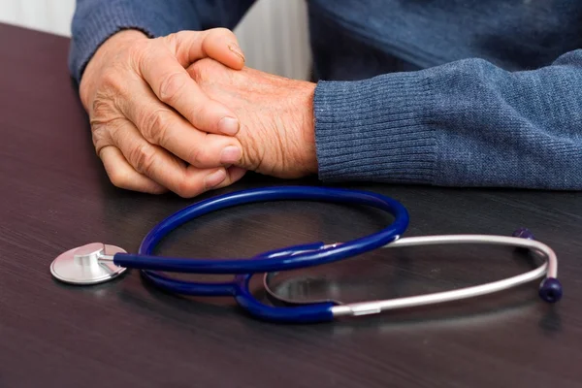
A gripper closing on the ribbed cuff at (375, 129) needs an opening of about 78 millimetres.
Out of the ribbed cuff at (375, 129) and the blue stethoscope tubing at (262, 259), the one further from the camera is the ribbed cuff.
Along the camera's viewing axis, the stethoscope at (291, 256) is 599 millimetres out.
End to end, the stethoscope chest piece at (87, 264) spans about 44 millimetres.
